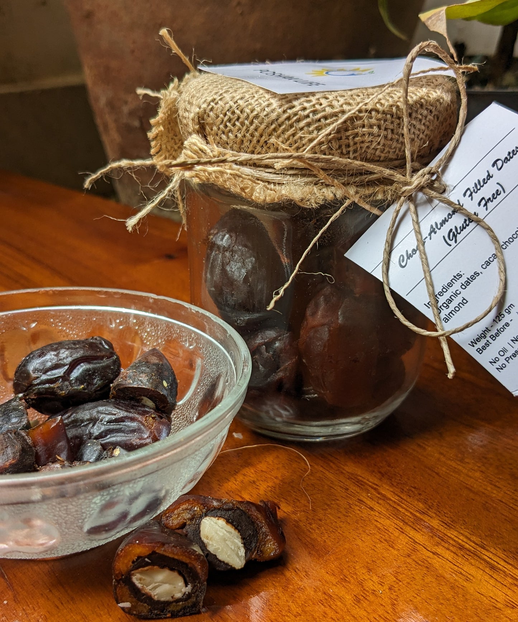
How wide does the hand have to open to take the chocolate-filled date at column 244, row 270?
A) 3 cm
B) 5 cm
A) 3 cm
How wide does the hand have to open to take the halved date at column 228, row 529?
A) 5 cm
B) 2 cm
C) 3 cm
D) 7 cm
B) 2 cm
How wide does the hand have to open to take the glass jar at column 312, row 319?
A) 7 cm
B) 3 cm
C) 2 cm
A) 7 cm
